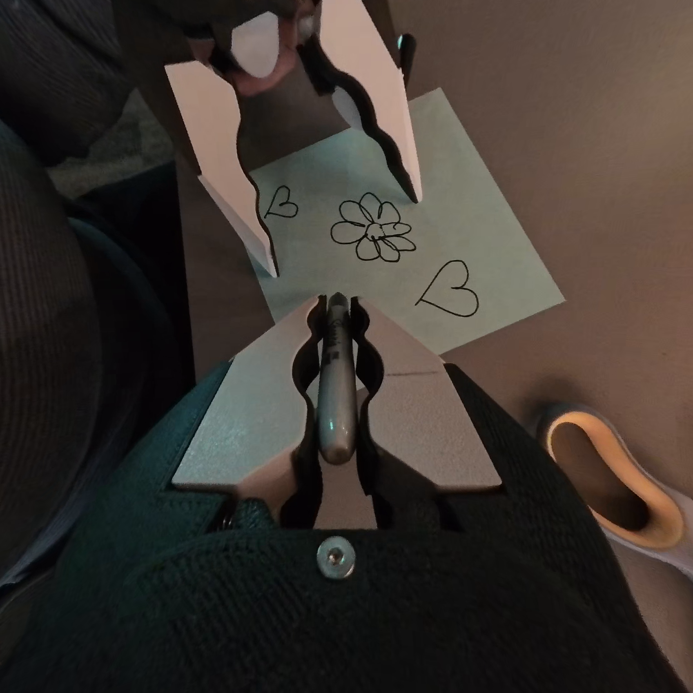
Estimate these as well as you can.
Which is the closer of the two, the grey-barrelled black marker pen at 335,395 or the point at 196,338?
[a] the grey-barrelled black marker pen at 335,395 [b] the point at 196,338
a
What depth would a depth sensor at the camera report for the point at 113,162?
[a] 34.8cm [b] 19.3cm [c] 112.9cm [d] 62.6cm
c
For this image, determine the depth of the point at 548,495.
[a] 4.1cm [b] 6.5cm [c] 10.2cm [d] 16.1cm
b
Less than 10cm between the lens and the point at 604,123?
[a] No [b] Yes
a
